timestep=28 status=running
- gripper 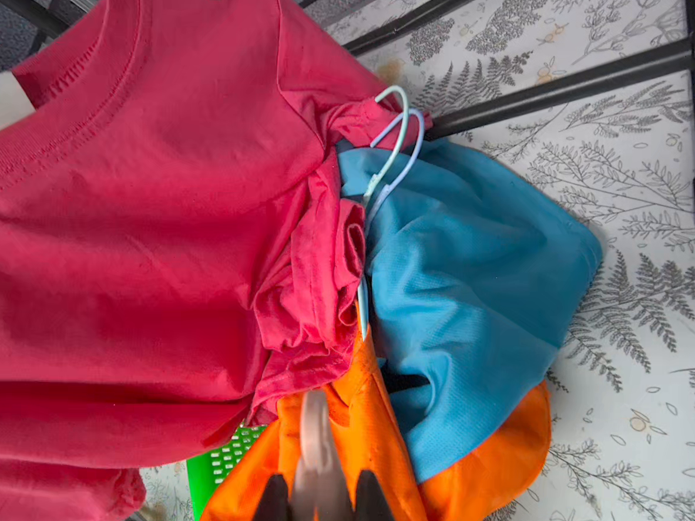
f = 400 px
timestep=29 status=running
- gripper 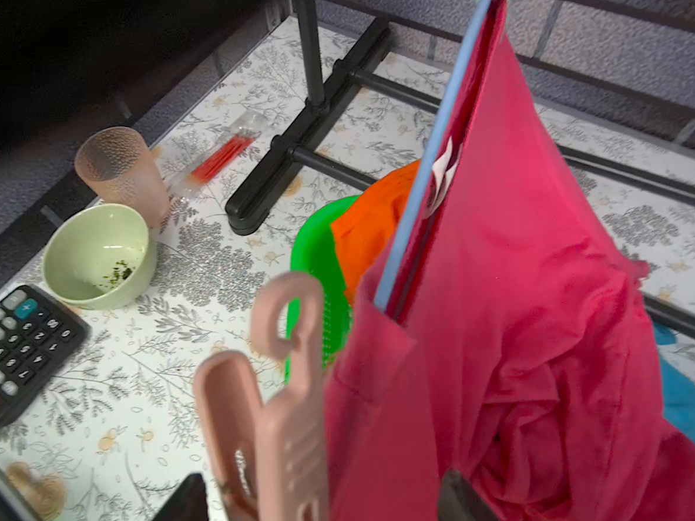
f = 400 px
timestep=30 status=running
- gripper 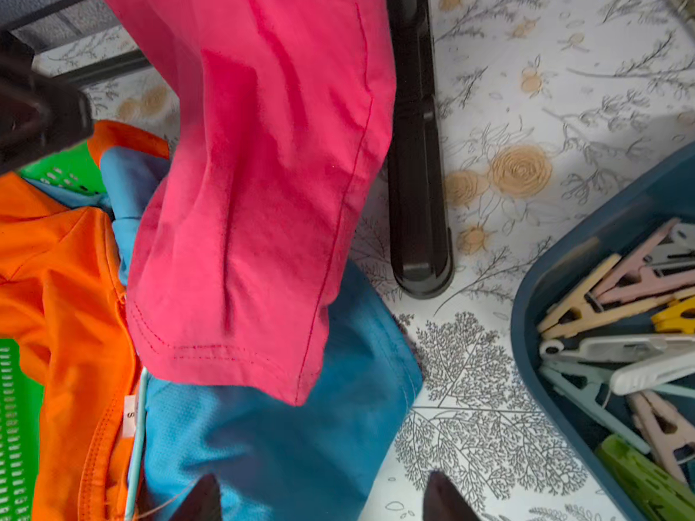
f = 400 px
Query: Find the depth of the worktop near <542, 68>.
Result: 0.307 meters
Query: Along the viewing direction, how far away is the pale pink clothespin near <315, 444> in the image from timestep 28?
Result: 0.088 meters
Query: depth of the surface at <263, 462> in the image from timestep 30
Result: 0.191 meters
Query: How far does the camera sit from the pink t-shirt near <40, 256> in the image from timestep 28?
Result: 0.231 meters
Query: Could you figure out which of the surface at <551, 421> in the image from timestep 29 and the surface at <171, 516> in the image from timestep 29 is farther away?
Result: The surface at <551, 421> in the image from timestep 29
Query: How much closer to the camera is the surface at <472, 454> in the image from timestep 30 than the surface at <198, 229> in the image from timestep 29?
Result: 0.250 meters
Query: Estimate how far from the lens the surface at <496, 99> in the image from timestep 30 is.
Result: 0.309 meters
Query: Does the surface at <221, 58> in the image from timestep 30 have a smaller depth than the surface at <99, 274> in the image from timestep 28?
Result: Yes
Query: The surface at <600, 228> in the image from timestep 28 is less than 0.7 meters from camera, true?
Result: Yes
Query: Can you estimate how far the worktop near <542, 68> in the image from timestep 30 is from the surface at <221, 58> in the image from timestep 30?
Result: 0.237 meters
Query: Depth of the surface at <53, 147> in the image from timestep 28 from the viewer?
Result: 0.230 meters
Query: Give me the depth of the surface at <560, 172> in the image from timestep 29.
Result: 0.308 meters
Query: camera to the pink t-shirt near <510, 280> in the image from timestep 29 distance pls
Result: 0.326 meters
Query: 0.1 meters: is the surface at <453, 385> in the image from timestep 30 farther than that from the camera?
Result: Yes
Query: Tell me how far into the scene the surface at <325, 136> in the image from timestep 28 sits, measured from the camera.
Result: 0.327 meters
